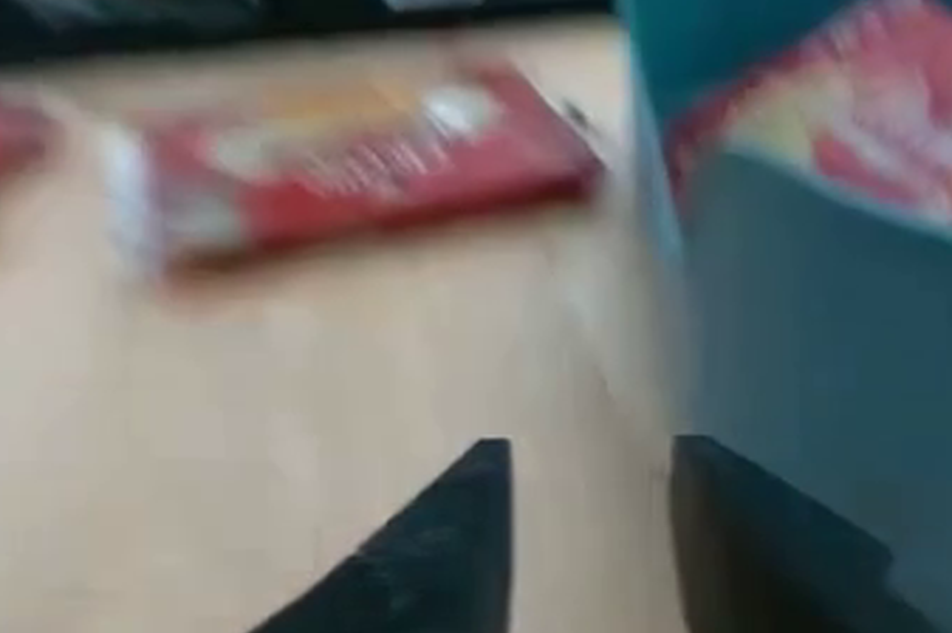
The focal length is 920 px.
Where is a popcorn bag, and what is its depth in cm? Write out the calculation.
Position in the image: (320, 159)
Opposite edges: (114, 199), (567, 118)
Apparent size = sqrt((567 - 114)^2 + (199 - 118)^2) = 460 px
Actual size ≈ 17.1 cm
Distance from the camera = focal length * actual size / apparent size = 920 * 17.1 / 460 = 34.2 cm
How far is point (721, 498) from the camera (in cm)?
8.6
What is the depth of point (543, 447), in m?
0.238
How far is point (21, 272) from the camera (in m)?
0.298
